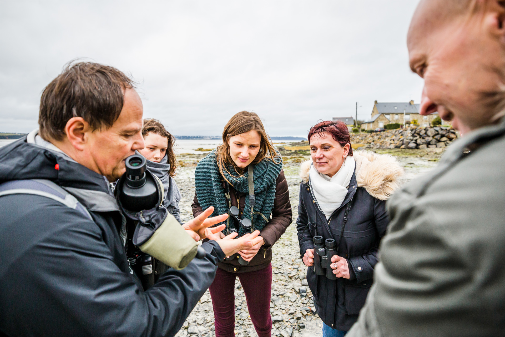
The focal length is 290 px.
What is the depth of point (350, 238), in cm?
109.0
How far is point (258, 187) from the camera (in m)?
1.253
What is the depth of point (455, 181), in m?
0.418
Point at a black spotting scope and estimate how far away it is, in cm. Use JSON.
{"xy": [138, 186], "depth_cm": 70.2}
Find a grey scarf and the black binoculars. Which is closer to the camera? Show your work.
Grey scarf: pixel (167, 185), depth ≈ 139.3 cm
Black binoculars: pixel (324, 256), depth ≈ 107.1 cm
Comparison: 107.1 < 139.3
Closer: black binoculars
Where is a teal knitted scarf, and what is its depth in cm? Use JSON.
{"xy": [241, 185], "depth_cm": 127.1}
